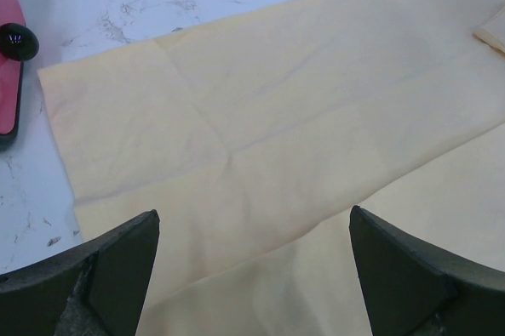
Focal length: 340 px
In the gripper's forward direction, the gap from the tips to the yellow cloth at (249, 126) measures 12.5 centimetres.
Compared with the fingertips, the yellow cloth at (249, 126) sits off to the side by 0.4 centimetres left.
